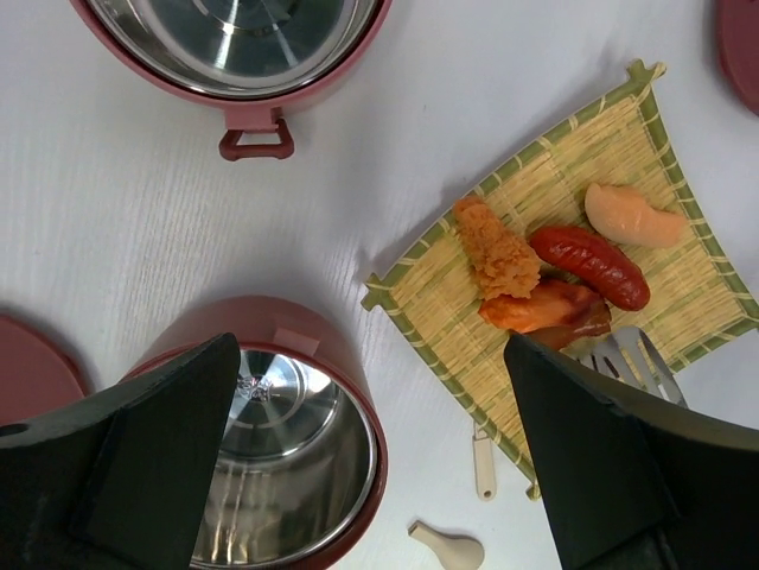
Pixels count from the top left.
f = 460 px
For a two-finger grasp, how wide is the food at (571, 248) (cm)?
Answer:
2.8
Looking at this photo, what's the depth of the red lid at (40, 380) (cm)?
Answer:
28.1
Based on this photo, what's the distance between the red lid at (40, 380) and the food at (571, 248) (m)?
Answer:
0.336
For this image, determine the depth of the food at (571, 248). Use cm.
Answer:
28.4
